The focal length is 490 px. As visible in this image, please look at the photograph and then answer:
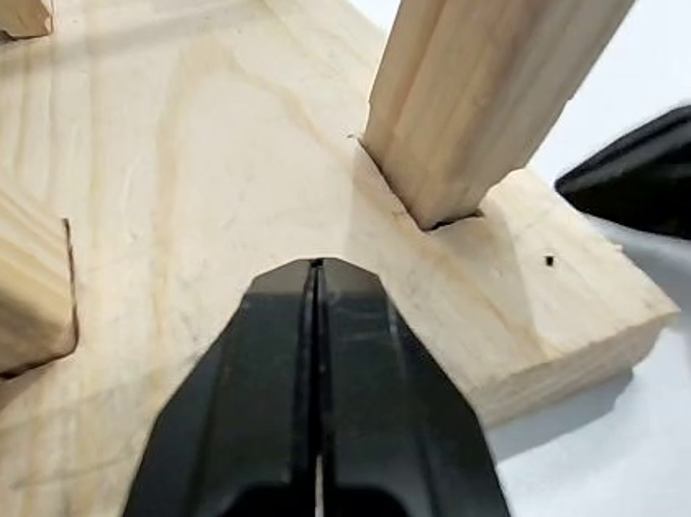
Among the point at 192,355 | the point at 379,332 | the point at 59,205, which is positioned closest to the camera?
the point at 379,332

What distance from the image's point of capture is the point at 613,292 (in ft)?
0.354

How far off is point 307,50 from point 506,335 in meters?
0.118

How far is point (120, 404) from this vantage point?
0.090 m

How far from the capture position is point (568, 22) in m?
0.080

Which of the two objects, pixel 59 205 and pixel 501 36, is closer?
pixel 501 36

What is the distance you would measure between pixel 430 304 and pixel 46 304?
0.073m

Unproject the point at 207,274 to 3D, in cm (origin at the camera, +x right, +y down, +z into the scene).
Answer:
(-3.1, 0.4, 10.9)

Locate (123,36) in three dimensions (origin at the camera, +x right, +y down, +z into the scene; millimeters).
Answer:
(-80, -80, 173)

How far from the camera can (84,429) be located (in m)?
0.087

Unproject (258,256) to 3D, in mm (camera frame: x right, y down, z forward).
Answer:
(-20, 0, 113)

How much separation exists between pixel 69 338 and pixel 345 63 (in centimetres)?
11.8

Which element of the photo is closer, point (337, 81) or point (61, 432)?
point (61, 432)

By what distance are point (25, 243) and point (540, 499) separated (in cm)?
11.1

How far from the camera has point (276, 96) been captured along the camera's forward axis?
0.148 metres

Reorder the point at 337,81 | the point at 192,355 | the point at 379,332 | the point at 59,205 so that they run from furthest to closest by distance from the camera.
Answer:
1. the point at 337,81
2. the point at 59,205
3. the point at 192,355
4. the point at 379,332

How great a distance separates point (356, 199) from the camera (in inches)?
4.76

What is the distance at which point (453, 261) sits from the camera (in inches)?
4.25

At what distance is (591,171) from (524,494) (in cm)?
8.2

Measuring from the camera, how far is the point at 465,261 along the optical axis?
0.355 feet

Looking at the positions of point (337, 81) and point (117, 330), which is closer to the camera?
point (117, 330)

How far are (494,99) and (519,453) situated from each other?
0.071 metres

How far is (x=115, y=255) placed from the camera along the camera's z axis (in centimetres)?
11.1
